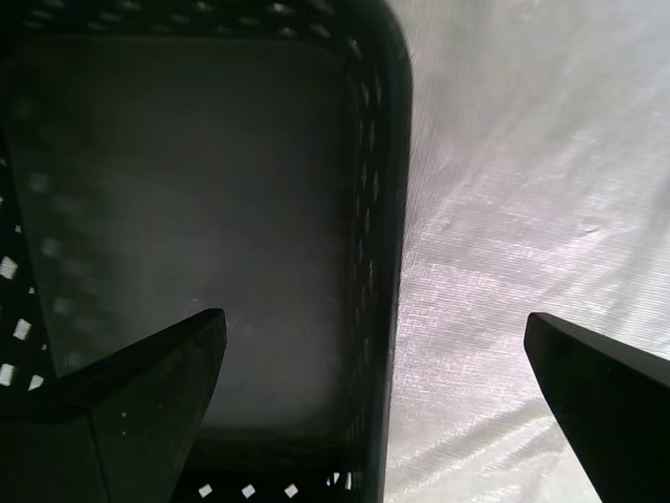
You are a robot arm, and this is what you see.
Camera distance of the point at (x=462, y=245) in metres? -> 0.155 m
Camera-to-point at (x=559, y=346) range in metres? -> 0.091 m
Along the viewing direction, how far away is the point at (x=48, y=132) in metres? -> 0.138 m
From the camera's point of view, is the point at (x=501, y=333) more than 0.4 m away? Return a boolean. -> False
Estimate depth: the point at (x=294, y=260). Measure in metres. -> 0.154 m
From the camera's point of view, is the point at (x=388, y=244) or the point at (x=94, y=291) farther away? -> The point at (x=94, y=291)
Now find how far the point at (x=501, y=333) is from the point at (x=294, y=260). Measure in metres. -> 0.090 m
If I drew a straight line from the point at (x=388, y=244) to the point at (x=462, y=245), how long would it be in metres? -> 0.068 m
